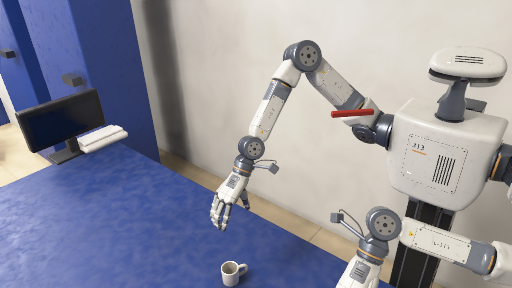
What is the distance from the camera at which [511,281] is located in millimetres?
728

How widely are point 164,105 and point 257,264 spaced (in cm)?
222.2

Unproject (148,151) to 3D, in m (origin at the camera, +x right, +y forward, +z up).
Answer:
(-0.795, 2.668, -0.055)

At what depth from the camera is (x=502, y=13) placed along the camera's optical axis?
4.644 ft

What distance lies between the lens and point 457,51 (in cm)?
94.2

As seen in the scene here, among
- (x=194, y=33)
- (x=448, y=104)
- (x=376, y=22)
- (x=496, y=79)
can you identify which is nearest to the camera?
(x=496, y=79)

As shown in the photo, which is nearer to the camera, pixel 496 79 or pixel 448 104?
pixel 496 79

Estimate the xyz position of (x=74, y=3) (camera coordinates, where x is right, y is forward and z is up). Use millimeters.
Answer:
(-986, 1959, 763)

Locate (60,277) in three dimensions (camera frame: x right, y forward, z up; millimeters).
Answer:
(-690, 1273, -471)

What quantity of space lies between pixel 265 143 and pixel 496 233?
1447 millimetres

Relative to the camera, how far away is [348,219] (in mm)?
2373

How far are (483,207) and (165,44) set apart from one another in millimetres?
2392

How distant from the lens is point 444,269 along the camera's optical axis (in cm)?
206.2

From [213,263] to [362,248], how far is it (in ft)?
2.244

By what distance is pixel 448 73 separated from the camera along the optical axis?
0.936 meters

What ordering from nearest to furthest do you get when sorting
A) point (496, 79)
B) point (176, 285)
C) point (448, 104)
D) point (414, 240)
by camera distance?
point (414, 240) < point (496, 79) < point (448, 104) < point (176, 285)

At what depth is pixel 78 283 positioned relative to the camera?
124.9cm

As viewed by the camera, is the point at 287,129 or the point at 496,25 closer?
the point at 496,25

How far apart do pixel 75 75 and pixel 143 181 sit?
90.6 centimetres

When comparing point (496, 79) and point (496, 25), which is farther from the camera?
point (496, 25)

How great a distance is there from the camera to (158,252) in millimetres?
1363

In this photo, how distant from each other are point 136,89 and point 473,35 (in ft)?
6.386

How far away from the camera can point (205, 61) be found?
8.631ft
